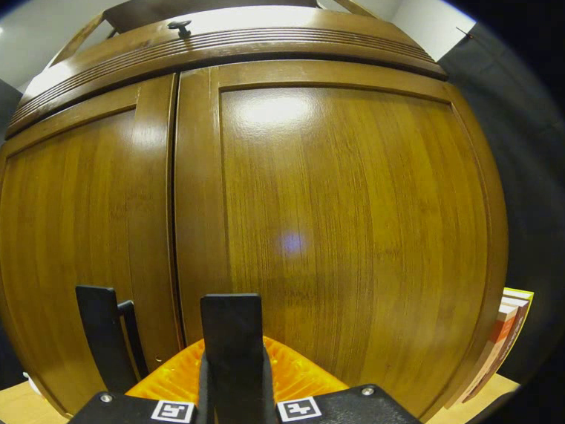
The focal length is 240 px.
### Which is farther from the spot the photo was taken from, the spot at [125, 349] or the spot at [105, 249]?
the spot at [105, 249]

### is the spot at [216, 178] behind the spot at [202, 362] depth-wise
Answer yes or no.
yes

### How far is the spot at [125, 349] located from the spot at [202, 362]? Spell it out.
five centimetres

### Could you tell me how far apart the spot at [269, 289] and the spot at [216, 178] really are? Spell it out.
nine centimetres

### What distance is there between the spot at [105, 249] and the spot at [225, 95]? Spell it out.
seventeen centimetres

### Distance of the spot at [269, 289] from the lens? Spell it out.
fifteen centimetres

